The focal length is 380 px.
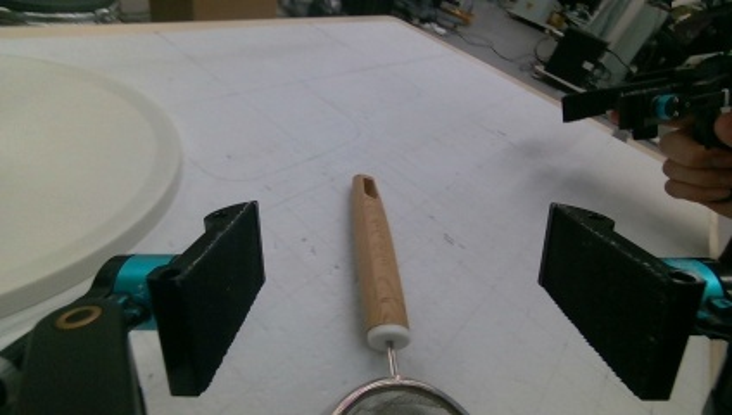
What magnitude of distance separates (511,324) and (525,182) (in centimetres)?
16.7

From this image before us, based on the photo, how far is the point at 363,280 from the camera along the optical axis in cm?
18.8

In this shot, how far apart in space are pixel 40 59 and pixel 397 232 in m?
0.270

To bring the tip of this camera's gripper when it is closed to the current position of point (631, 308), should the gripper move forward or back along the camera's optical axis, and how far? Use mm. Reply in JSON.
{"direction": "back", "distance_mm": 43}

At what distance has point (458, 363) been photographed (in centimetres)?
18.2

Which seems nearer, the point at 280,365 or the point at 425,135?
the point at 280,365

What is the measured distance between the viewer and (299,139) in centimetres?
28.8

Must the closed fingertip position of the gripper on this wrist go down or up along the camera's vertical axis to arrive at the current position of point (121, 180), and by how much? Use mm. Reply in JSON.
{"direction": "up", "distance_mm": 22}

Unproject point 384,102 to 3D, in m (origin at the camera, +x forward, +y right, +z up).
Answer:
(0.377, 0.018, 0.105)

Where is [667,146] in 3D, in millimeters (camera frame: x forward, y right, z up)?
(308, 250, 51)

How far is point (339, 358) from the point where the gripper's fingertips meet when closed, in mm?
84

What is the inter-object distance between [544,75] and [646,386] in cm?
317.9

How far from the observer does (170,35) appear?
1.179 ft

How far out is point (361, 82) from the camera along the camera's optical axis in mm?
400

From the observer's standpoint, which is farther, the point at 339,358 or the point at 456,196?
the point at 456,196

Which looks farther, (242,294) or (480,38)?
(480,38)

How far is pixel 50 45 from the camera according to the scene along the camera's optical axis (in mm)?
290

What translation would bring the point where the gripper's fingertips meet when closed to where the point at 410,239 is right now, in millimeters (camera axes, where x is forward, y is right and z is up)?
(125, 18, -13)

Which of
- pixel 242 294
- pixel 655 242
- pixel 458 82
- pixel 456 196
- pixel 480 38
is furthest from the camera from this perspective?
pixel 480 38

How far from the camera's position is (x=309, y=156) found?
10.83 inches

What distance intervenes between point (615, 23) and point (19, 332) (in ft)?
11.525

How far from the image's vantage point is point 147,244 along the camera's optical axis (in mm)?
184

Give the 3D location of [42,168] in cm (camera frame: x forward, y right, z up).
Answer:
(18.7, -16.3, 2.0)

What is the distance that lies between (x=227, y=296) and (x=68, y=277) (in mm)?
121

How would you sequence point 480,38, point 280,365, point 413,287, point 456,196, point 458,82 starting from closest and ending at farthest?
point 280,365 → point 413,287 → point 456,196 → point 458,82 → point 480,38

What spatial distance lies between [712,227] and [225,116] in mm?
474

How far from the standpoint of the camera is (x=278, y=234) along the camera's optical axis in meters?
0.212
